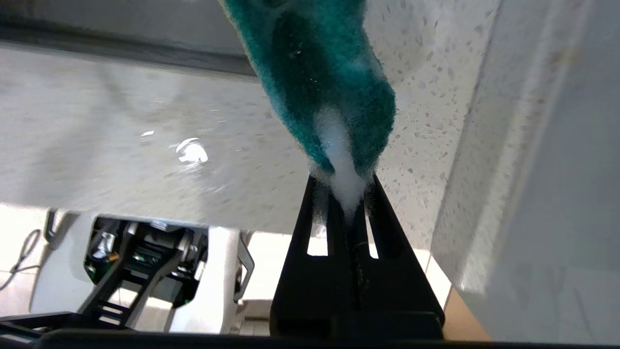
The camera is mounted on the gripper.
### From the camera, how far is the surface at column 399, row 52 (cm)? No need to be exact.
18 cm

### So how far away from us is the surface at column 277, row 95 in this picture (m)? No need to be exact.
0.09 m

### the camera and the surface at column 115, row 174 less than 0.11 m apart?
No

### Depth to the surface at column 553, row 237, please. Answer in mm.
144 mm

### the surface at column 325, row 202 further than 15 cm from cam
No

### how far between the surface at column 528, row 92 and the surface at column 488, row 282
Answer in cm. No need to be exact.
11 cm

